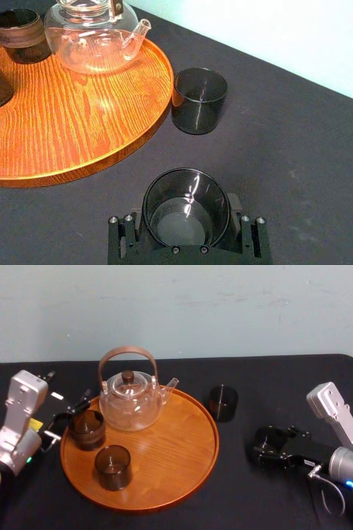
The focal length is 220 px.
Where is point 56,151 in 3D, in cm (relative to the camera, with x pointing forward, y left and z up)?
(25.1, 14.0, -1.8)

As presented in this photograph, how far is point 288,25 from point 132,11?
0.824 ft

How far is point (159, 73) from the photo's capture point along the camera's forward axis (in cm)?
35.7

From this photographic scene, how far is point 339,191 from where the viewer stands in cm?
23.8

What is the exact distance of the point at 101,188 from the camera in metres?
0.228

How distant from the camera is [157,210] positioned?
190 millimetres

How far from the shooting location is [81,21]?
29.2 centimetres

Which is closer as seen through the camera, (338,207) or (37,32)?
(338,207)

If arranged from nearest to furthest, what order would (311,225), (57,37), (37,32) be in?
(311,225)
(57,37)
(37,32)

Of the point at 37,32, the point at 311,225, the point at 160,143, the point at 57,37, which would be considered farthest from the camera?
the point at 37,32

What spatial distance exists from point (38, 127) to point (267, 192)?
284mm

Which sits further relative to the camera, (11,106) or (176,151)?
(11,106)

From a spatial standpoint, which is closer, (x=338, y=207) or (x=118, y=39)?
(x=338, y=207)

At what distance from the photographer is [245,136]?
283mm

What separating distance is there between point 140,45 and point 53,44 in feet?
0.418

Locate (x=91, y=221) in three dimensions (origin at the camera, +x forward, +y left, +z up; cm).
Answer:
(20.6, 8.3, -8.2)

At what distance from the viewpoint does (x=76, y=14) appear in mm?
291

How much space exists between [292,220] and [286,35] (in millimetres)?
298

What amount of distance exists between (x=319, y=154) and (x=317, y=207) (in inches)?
2.95

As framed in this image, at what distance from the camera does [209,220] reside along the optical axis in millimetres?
186

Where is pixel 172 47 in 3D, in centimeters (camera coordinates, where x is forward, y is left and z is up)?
(41.5, 1.0, 16.9)

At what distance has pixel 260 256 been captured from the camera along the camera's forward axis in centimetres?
13.4
